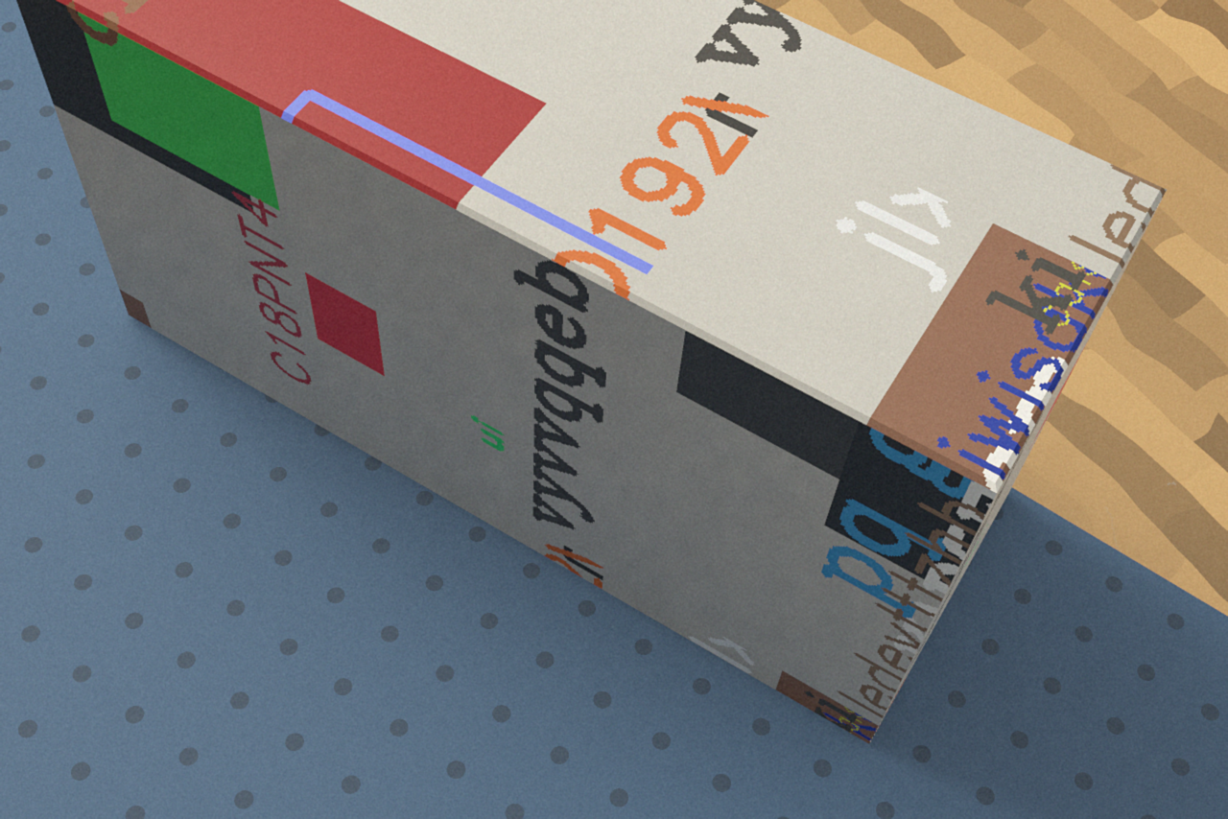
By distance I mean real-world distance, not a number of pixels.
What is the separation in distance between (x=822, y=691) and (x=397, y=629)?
0.078 m

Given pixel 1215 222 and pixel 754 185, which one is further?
pixel 1215 222

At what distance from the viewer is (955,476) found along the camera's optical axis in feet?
0.690

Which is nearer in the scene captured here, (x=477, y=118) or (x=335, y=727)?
(x=477, y=118)

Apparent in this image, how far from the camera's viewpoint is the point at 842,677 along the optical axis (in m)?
0.271

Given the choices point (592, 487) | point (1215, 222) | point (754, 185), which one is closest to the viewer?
point (754, 185)

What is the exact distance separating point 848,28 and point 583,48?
154 mm

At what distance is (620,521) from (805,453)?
0.183 feet

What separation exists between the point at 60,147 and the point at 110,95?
9.9 centimetres

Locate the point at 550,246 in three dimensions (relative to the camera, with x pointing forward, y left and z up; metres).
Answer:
(0.225, 0.009, 0.023)

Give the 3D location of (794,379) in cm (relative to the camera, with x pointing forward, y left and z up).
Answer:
(21.5, -2.4, 0.4)

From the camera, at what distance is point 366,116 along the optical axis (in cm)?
23.7

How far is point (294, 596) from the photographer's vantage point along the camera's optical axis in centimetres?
29.6

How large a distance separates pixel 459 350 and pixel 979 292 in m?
0.085

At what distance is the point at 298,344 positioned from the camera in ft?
0.959

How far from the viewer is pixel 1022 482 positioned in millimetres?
317

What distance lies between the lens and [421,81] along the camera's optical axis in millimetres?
241

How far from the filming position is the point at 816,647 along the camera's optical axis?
268mm

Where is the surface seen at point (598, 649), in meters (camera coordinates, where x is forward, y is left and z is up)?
(0.293, 0.003, -0.044)

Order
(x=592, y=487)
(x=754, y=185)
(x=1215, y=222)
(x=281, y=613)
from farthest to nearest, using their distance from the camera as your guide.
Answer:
(x=1215, y=222) > (x=281, y=613) > (x=592, y=487) > (x=754, y=185)

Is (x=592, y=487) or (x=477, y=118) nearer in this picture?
(x=477, y=118)

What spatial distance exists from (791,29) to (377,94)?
66 millimetres

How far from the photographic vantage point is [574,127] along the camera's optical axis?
0.238 metres
